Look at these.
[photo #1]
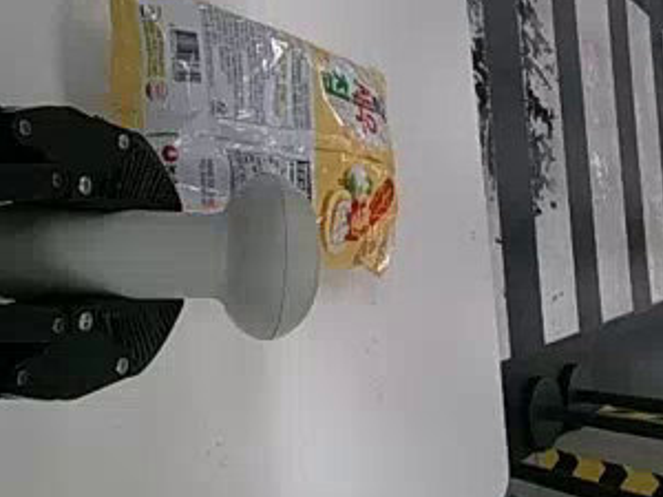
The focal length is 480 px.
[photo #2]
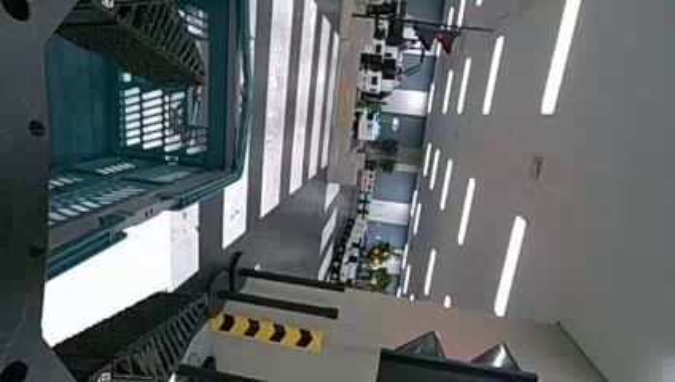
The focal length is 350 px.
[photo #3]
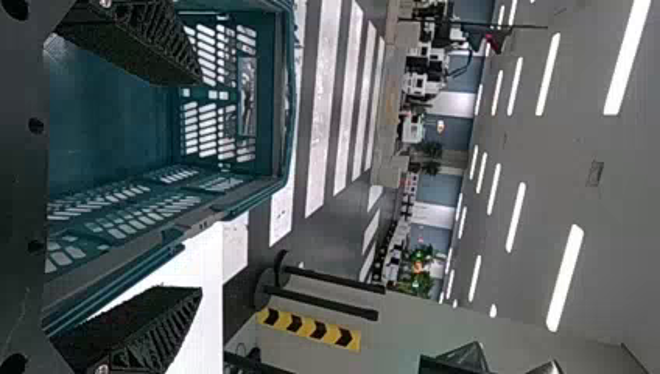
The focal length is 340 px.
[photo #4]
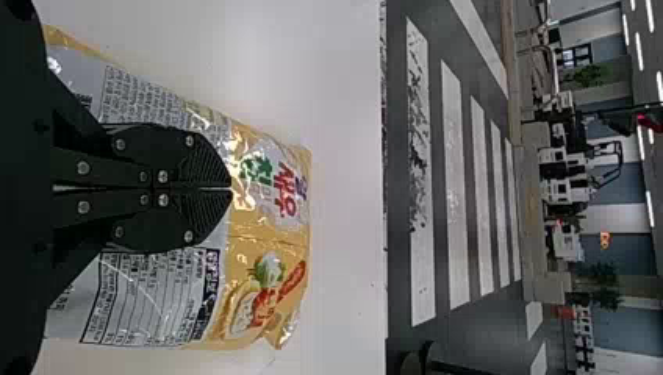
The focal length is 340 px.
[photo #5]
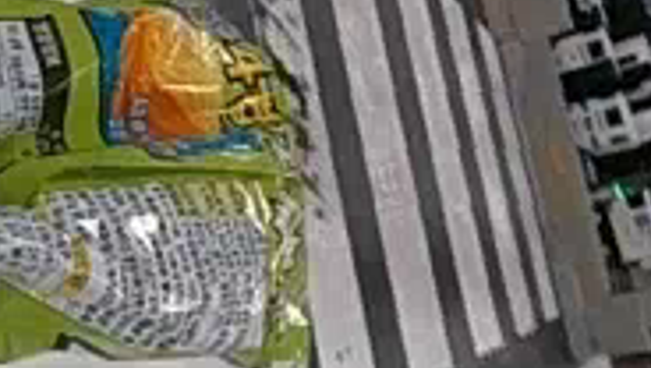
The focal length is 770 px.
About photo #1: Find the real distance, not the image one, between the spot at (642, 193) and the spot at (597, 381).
Roughly 153 cm

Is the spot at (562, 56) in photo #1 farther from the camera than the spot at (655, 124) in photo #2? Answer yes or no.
Yes

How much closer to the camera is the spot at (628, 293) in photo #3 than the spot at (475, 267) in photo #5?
163 cm

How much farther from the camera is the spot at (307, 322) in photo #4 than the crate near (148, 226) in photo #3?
11 cm

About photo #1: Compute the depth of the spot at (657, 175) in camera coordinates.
Roughly 370 cm

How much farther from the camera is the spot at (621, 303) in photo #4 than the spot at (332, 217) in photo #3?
690 cm

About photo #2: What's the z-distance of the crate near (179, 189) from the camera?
Roughly 30 cm

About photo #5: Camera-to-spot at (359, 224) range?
Roughly 290 cm

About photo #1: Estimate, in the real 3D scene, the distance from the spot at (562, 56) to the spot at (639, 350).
Roughly 198 cm

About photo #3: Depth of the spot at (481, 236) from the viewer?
Roughly 853 cm

